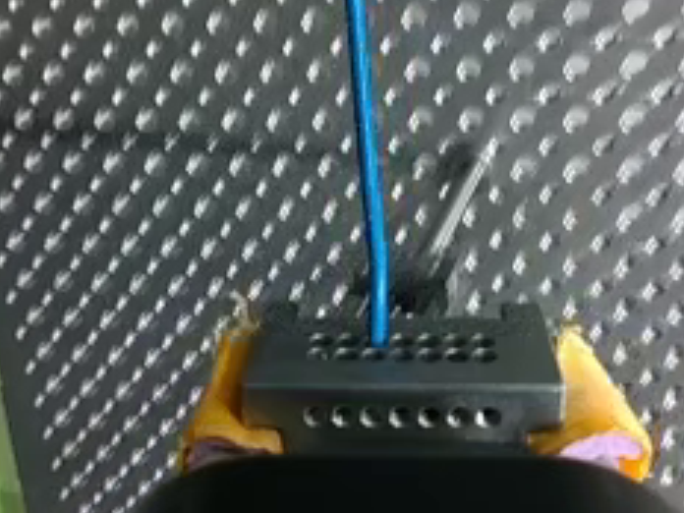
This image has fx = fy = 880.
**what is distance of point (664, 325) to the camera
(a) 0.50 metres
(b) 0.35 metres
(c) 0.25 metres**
(b) 0.35 metres

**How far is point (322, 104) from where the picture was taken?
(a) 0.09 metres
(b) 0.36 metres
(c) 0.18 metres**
(b) 0.36 metres

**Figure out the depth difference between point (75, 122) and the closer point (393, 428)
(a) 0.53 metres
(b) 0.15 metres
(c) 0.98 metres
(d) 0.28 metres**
(d) 0.28 metres

